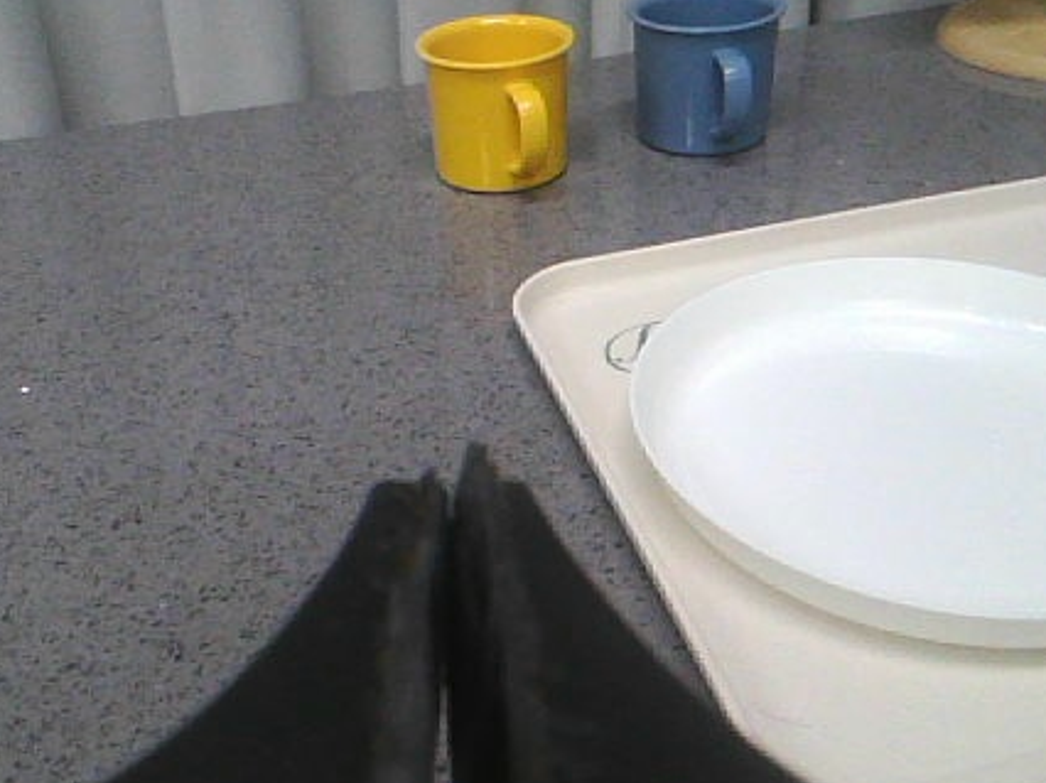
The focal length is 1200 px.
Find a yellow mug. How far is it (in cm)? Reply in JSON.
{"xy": [494, 67], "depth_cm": 55.9}
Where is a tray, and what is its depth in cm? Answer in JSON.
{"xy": [931, 740], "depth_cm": 29.5}
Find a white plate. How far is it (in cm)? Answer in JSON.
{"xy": [958, 452], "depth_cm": 38.7}
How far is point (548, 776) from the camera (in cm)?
7.1
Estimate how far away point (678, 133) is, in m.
0.619
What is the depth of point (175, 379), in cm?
46.5
